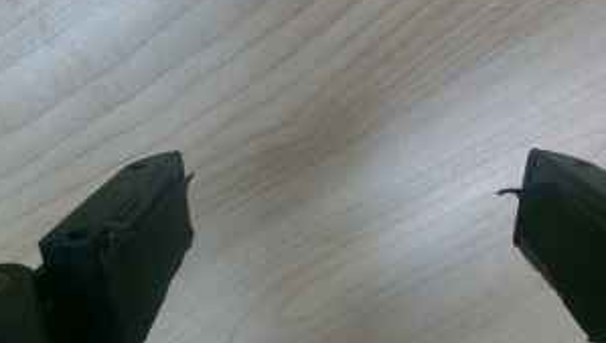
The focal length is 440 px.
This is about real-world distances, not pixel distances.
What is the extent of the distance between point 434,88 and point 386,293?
0.081m

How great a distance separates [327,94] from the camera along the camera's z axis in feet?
0.529

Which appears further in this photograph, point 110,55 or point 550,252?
point 110,55

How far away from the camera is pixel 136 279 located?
3.15 inches

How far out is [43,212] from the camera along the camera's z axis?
6.49 inches

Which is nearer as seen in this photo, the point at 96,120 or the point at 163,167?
the point at 163,167

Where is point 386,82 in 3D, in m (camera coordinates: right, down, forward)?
(0.031, -0.033, 0.161)

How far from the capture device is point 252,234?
0.548 ft

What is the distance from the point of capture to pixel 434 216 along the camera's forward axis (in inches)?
6.58

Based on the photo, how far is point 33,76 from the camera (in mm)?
159

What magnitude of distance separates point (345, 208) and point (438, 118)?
4.8cm

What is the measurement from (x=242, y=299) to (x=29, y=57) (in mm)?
115

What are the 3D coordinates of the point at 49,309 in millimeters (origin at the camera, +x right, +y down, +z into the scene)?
(-40, 22, 71)

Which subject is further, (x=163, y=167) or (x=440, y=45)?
(x=440, y=45)

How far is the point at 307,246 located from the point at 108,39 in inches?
4.05

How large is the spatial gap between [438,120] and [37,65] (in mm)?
145

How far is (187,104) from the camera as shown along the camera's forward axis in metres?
0.161

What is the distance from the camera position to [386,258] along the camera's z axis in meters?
0.169

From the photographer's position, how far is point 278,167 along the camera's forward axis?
164 mm

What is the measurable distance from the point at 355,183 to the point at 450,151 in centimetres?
3.8

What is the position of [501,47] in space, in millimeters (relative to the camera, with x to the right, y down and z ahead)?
(74, -46, 160)
